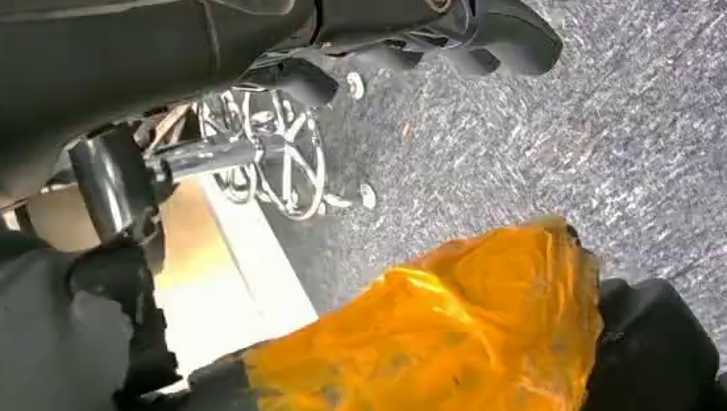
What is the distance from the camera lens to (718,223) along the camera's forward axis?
0.445 m

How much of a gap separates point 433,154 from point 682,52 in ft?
0.990

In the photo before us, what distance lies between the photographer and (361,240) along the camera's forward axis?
0.836 meters

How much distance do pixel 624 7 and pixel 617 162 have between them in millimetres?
134

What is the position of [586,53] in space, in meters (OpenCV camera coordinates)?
(0.200, -0.136, 0.495)

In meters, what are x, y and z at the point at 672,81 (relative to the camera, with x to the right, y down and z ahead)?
(0.252, -0.102, 0.445)

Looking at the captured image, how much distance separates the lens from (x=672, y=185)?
46.8cm

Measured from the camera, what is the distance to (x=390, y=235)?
781 mm

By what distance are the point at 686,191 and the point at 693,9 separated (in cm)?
14.6

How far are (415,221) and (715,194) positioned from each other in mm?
367

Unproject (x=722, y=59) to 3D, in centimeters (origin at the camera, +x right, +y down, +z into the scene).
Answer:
(27.4, -11.2, 41.3)

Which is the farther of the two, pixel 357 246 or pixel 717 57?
pixel 357 246

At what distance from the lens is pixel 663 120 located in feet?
1.506

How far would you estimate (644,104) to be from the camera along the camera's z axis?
0.467 meters

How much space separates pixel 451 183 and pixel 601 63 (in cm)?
23.1

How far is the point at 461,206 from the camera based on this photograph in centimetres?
66.3

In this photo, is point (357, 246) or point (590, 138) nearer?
point (590, 138)

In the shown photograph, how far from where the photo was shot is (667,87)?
45.0 centimetres

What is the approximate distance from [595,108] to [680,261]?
156 mm

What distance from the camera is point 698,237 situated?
1.513ft
